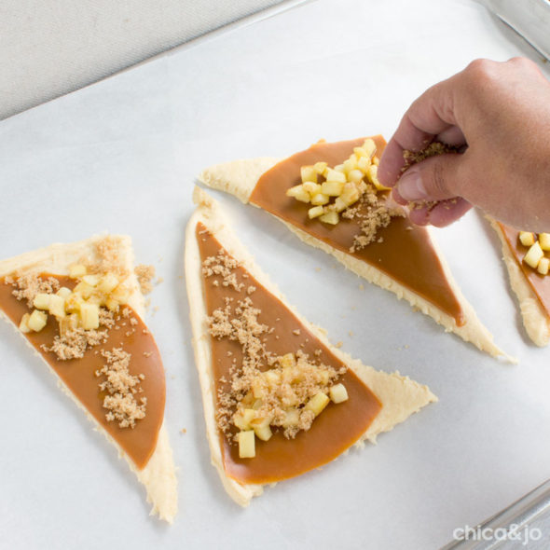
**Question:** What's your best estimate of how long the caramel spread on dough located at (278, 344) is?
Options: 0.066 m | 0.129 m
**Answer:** 0.129 m

